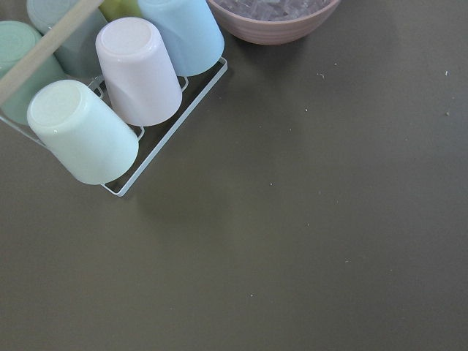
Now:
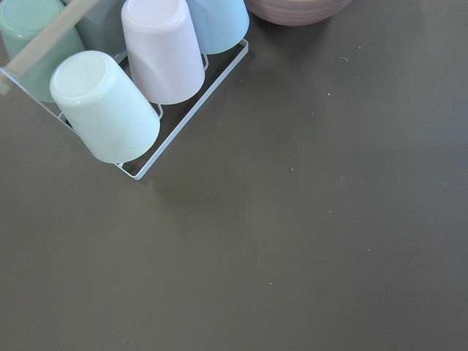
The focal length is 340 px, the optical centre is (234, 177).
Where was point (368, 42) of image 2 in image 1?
[344, 58]
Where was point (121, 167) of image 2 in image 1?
[103, 185]
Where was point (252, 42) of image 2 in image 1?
[230, 60]
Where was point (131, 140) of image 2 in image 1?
[109, 162]
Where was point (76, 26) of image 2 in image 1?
[54, 54]
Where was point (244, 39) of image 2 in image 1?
[222, 57]
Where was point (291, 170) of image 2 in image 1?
[270, 184]
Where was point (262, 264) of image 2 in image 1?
[242, 278]
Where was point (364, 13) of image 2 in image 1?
[340, 30]
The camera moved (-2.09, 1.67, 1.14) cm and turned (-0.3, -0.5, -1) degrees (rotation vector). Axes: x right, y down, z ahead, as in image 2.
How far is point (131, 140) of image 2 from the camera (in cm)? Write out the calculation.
In image 1: (109, 162)
Lens distortion: small
Corrected for the turn = (109, 162) rotated by (0.3, 0.5, 1) degrees = (113, 158)
Parallax in x = 113 − 131 = -18 px
Pixels from centre = 113 − 234 = -121 px
Depth = (focal length × move right − pixels from centre × move ahead) ÷ parallax = (340 × (-2.09) − (-121) × 1.14) ÷ (-18) = (-710.6 − (-137.94)) ÷ (-18) = -572.66 ÷ (-18) = 31.8 cm
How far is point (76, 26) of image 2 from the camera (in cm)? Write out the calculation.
In image 1: (54, 54)
Lens distortion: small
Corrected for the turn = (54, 54) rotated by (0.3, 0.5, 1) degrees = (60, 49)
Parallax in y = 49 − 26 = 23 px
Pixels from centre = 49 − 177 = -128 px
Depth = (focal length × move down − pixels from centre × move ahead) ÷ parallax = (340 × 1.67 − (-128) × 1.14) ÷ 23 = (567.8 − (-145.92)) ÷ 23 = 713.72 ÷ 23 = 31.0 cm
